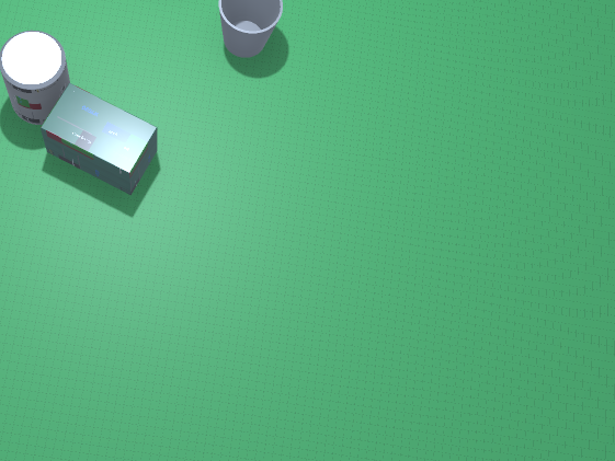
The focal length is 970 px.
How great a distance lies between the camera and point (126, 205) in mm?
1156

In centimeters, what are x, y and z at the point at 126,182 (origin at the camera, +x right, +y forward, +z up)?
(-21.0, 112.2, 5.6)

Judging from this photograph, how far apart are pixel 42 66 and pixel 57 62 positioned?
0.057 ft

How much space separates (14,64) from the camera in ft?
3.51

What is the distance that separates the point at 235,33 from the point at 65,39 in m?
0.22

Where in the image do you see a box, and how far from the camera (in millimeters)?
[100, 138], 1095 millimeters

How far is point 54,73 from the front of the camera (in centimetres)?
107.4

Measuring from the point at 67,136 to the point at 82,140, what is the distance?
18mm

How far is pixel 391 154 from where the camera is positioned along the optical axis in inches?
48.33

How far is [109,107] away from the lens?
3.633 feet

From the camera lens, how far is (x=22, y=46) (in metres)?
1.08

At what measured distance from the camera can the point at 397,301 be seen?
3.848ft

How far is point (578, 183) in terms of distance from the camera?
1255 mm

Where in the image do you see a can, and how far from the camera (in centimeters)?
(33, 73), 107.0 centimeters

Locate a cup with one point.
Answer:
(249, 13)

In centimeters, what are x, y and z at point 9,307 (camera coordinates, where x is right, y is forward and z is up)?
(-34.0, 110.1, -8.8)
